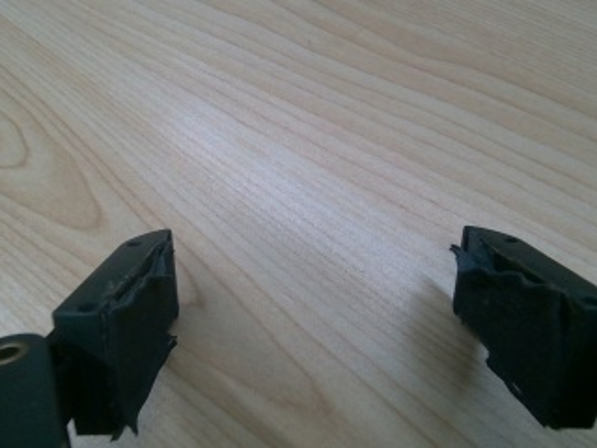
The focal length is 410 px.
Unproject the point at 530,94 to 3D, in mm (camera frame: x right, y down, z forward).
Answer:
(83, -47, 148)

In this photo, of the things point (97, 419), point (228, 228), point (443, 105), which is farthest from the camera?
point (443, 105)

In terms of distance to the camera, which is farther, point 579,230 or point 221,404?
point 579,230

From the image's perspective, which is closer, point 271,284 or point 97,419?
point 97,419

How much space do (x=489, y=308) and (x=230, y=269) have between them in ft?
0.209

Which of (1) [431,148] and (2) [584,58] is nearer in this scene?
(1) [431,148]

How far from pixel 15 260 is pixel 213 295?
56 mm

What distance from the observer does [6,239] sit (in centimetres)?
11.1

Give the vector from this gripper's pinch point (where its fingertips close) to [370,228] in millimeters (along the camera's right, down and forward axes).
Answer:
(16, -5, 6)

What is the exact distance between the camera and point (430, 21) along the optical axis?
168mm

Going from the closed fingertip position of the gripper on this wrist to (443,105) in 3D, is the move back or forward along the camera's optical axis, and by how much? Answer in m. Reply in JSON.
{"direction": "forward", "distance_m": 0.032}

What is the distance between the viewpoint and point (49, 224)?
0.114 m

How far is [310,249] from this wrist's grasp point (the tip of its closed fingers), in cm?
0.2

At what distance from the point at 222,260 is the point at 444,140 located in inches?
3.26

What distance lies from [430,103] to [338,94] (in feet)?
0.106

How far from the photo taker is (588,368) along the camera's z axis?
6.2 centimetres

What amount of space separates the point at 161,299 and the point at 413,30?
146mm

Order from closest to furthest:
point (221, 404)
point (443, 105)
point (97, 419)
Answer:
point (97, 419)
point (221, 404)
point (443, 105)

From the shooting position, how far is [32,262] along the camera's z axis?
10.8cm

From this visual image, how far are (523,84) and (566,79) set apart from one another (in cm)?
1.7

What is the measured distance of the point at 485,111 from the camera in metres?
0.144

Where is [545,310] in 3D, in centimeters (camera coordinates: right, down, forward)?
(3.9, 1.4, 6.5)

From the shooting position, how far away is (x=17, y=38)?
156 mm

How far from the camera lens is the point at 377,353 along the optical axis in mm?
101

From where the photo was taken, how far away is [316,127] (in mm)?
137

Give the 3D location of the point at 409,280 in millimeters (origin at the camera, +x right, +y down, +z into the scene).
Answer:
(30, 15, 111)

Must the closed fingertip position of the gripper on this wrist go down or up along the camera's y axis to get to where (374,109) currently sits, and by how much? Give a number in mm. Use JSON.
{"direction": "up", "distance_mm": 47}
